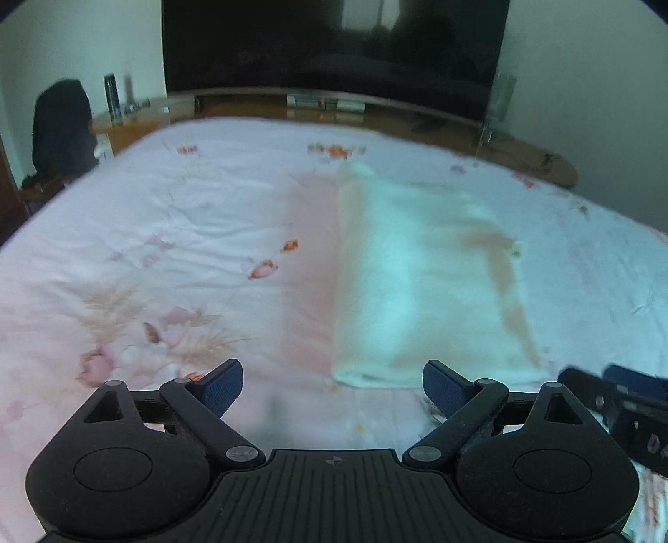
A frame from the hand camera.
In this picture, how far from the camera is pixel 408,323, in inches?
9.1 inches
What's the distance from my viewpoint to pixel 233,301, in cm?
25.4 centimetres
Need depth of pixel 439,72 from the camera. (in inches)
30.8 inches
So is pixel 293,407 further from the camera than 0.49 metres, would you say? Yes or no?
No
